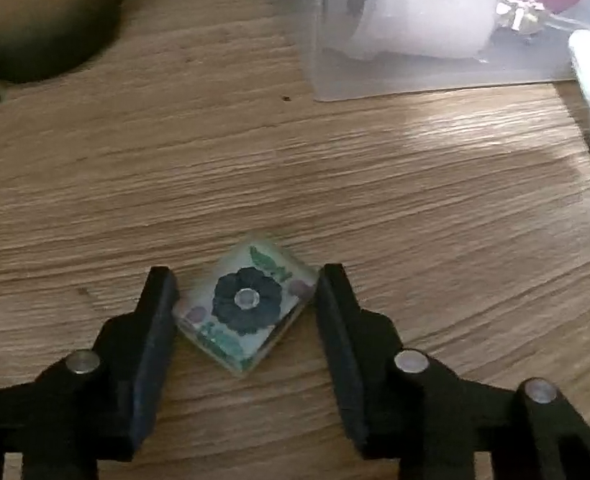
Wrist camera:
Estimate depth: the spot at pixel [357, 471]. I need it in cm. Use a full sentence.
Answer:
From the viewpoint of this photo, the spot at pixel [357, 471] is 10.1 centimetres away.
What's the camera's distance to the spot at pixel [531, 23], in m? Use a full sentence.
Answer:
The estimated depth of the spot at pixel [531, 23] from the camera is 0.152 metres.
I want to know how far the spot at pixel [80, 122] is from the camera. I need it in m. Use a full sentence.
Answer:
The spot at pixel [80, 122] is at a depth of 0.161 metres.
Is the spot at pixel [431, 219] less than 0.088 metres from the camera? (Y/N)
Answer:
N
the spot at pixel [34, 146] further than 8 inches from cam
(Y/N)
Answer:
N
